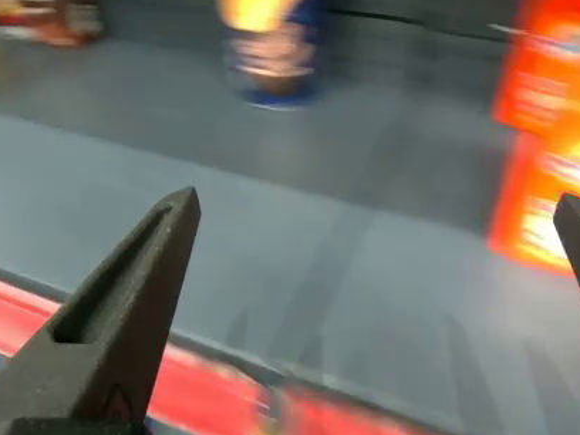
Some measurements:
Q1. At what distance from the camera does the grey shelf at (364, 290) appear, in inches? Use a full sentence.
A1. The picture puts the grey shelf at (364, 290) at a depth of 10.2 inches.

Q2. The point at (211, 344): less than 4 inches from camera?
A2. No.

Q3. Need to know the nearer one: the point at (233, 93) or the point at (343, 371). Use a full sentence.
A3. In this photo, of the point at (233, 93) and the point at (343, 371), the one closer to the camera is the point at (343, 371).

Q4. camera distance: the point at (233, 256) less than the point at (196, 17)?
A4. Yes.

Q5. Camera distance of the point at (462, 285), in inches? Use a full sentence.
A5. The camera is separated from the point at (462, 285) by 10.0 inches.

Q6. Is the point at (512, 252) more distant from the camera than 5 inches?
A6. Yes.

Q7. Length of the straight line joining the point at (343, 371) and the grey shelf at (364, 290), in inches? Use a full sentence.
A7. In the real scene, the point at (343, 371) and the grey shelf at (364, 290) are separated by 1.9 inches, point to point.

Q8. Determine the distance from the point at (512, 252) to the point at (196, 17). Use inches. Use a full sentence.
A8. The distance of the point at (512, 252) from the point at (196, 17) is about 14.4 inches.

